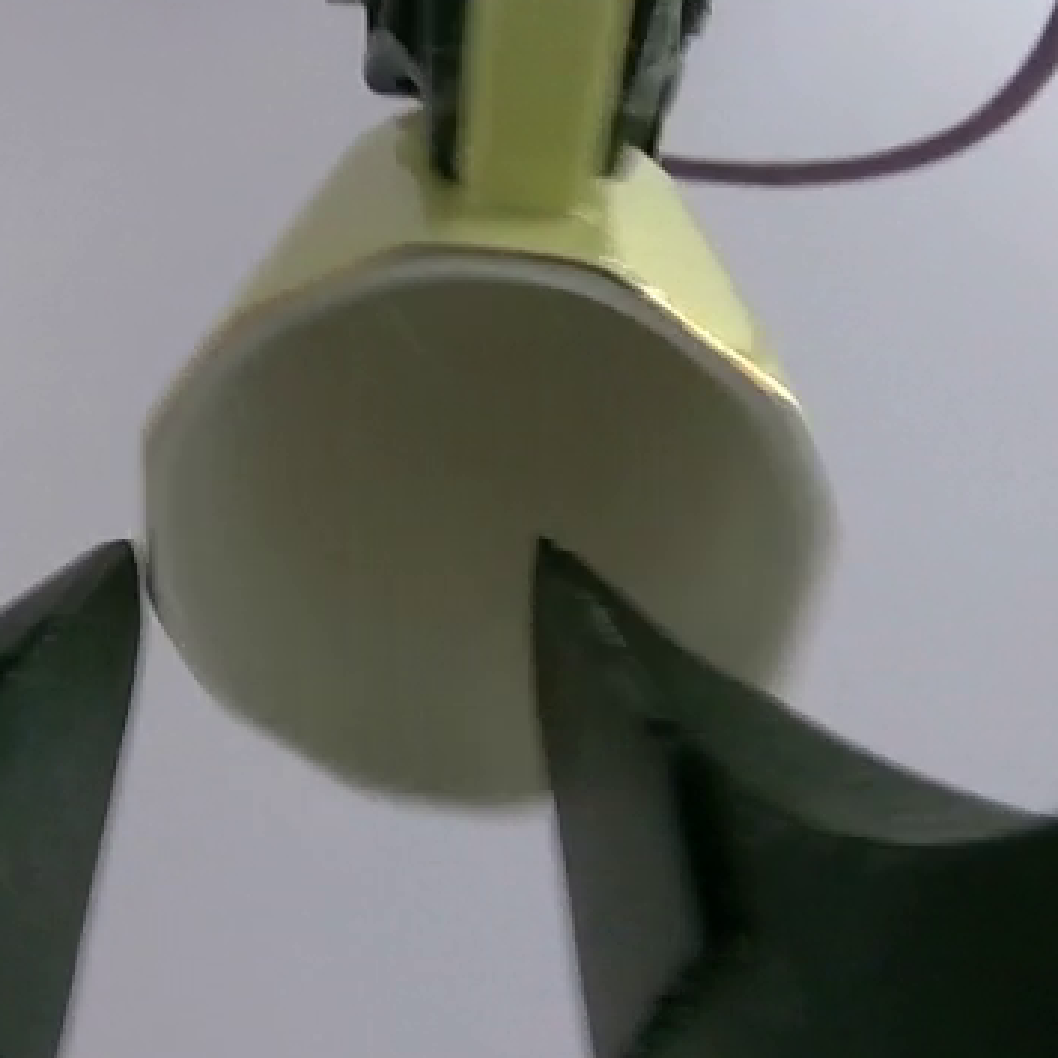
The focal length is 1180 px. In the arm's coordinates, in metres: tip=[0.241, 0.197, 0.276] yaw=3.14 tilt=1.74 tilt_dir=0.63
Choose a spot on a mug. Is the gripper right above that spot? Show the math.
Mug: at (505, 359)
Where the gripper would land: (205, 582)
Error right in the image ~ -0.002 m
Error up in the image ~ -0.026 m, ignoring height (the point only appears above the landing spot because of the viewpoint)
Image right, in the arm's axes = (cos(yaw), sin(yaw)) = (cos(3.14), sin(3.14)) = (-1.000, 0.002)
Image up, in the arm's axes = (-sin(yaw), cos(yaw)) = (-0.002, -1.000)
Move = error right * image right + error up * image up = -0.002 * (-1.000, 0.002) + (-0.026) * (-0.002, -1.000) = (0.002, 0.026) m
Target = tip + move = (0.241, 0.197) + (0.002, 0.026) = (0.243, 0.223) m
Distance to move = sqrt(0.002**2 + 0.026**2) = 0.026 m
Lined up (within 0.02 m)? 0.026 >= 0.02, so no
